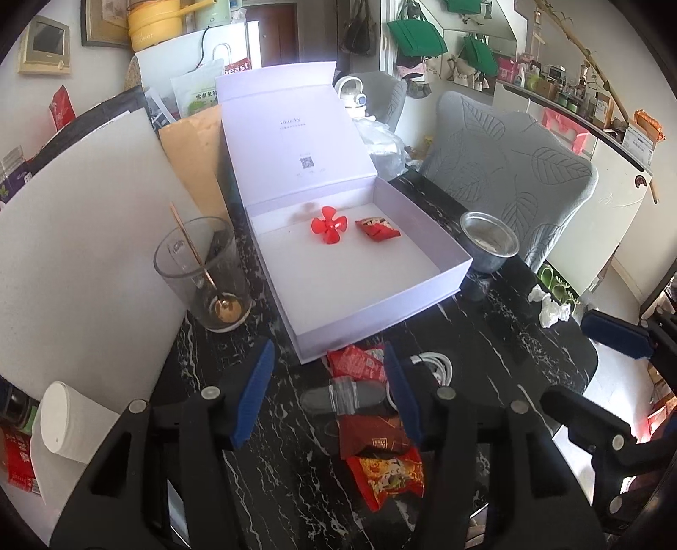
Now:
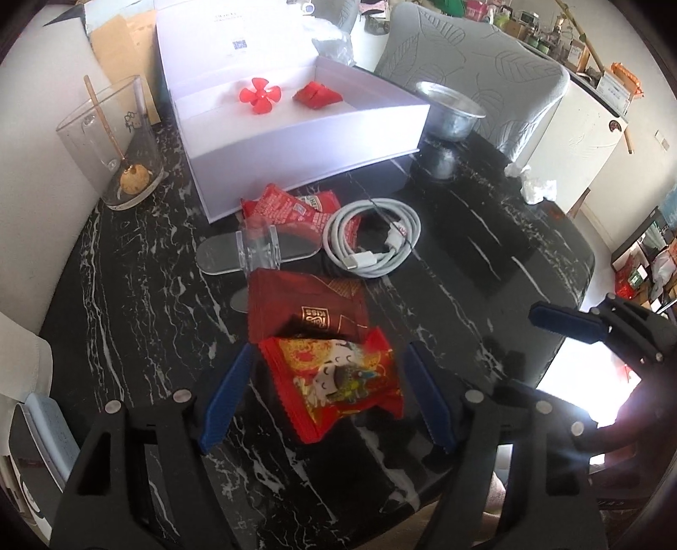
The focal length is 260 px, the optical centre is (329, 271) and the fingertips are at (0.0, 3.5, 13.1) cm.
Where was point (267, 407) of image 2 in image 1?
[343, 489]
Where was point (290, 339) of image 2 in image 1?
[366, 458]
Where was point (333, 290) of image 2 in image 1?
[390, 425]
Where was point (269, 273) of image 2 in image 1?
[353, 417]
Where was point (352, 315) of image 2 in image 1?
[400, 439]
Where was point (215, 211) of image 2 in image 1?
[305, 355]
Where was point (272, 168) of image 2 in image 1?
[351, 330]
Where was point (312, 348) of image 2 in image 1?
[378, 464]
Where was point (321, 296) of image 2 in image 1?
[383, 429]
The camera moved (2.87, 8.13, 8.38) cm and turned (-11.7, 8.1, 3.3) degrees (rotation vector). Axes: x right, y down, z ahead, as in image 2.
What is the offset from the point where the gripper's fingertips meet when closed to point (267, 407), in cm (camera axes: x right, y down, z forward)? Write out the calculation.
In image 1: (343, 489)
Lens distortion: too large to triangulate
Estimated depth ≈ 12.2 cm
Right of the camera ≈ -3.3 cm
Down from the camera ≈ 7.2 cm
Offset = (right, down, depth) - fingertips = (-3.3, 7.2, 12.2) - (0.0, 3.5, 13.1) = (-3.3, 3.7, -0.9) cm
Between the fingers? no
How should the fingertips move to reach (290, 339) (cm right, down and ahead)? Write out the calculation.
In image 1: (366, 458)
Lens distortion: too large to triangulate
Estimated depth ≈ 11.6 cm
Right of the camera = (x - centre x) · depth / focal length = (290 - 329) · 11.6 / 260 = -1.7 cm
Down from the camera = (y - centre y) · depth / focal length = (339 - 271) · 11.6 / 260 = 3.0 cm
Offset = (right, down, depth) - fingertips = (-1.7, 3.0, 11.6) - (0.0, 3.5, 13.1) = (-1.7, -0.5, -1.5) cm
Between the fingers? yes
